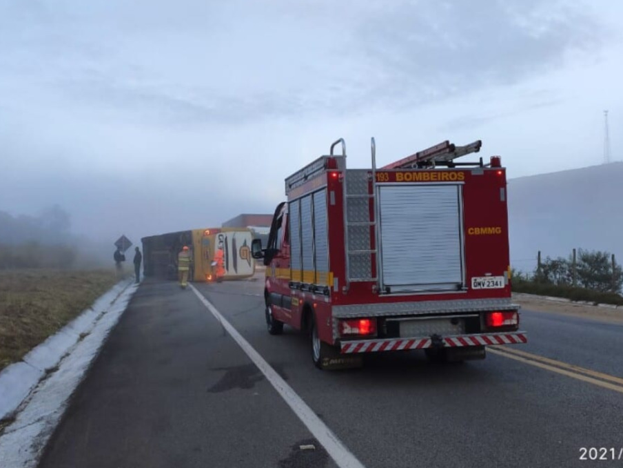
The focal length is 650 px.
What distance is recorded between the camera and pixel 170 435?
6.03m

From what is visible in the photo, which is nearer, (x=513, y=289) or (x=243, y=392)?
(x=243, y=392)

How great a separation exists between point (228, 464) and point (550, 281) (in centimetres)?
2224

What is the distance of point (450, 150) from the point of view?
813 cm

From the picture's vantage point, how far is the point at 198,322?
50.7 ft

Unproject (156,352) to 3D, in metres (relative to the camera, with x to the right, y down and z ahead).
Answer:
(-2.66, 2.03, 11.17)

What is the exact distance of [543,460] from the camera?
495cm

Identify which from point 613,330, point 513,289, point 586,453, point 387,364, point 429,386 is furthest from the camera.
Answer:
point 513,289

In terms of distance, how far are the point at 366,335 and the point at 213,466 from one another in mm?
3068

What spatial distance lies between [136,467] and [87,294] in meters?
18.5

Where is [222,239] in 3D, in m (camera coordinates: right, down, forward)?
(-4.63, 0.31, 33.95)

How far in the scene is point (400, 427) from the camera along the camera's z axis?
599 centimetres

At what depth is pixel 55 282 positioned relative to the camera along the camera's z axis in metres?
24.5

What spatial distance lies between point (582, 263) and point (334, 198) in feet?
78.8

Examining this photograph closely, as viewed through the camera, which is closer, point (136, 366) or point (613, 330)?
point (136, 366)

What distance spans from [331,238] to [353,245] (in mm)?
276

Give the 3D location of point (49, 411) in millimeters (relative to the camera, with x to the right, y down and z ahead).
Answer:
(-2944, 1998, 7279)

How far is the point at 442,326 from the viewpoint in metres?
8.01

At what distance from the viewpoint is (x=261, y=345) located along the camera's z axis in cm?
1140

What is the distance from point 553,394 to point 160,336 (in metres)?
8.43

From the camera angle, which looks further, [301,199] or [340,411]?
[301,199]

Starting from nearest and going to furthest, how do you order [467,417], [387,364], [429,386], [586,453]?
[586,453], [467,417], [429,386], [387,364]

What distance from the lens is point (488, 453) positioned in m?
5.15
